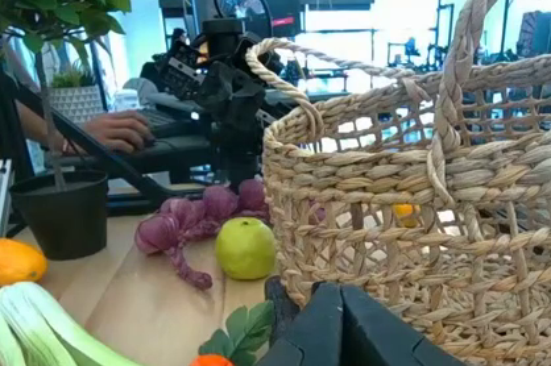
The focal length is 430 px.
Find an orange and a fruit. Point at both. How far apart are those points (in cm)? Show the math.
Orange: at (5, 262), depth: about 48.5 cm
Fruit: at (245, 256), depth: about 49.1 cm
Difference in the image plane: about 27.5 cm
Depth difference = 49.1 - 48.5 = 0.6 cm
Distance = sqrt(difference in the image plane^2 + depth difference^2) = sqrt(27.5^2 + 0.6^2) = 27.5 cm
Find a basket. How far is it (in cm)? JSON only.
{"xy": [494, 203], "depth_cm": 21.4}
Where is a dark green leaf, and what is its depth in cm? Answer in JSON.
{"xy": [34, 41], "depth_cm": 48.2}
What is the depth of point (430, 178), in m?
0.217
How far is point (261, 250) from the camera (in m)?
0.498
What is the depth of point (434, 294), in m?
0.233
